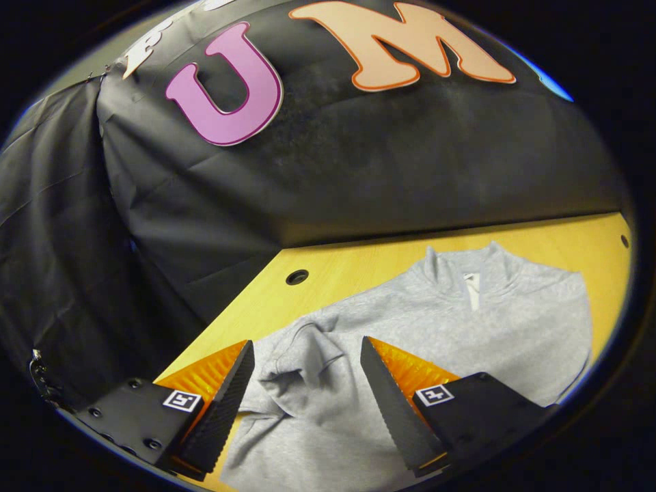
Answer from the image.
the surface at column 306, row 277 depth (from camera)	0.43 m.
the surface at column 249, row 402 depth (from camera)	0.18 m.
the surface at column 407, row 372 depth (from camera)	0.09 m.
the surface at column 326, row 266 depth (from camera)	0.44 m.
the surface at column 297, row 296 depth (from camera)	0.39 m.
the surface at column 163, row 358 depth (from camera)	0.49 m.
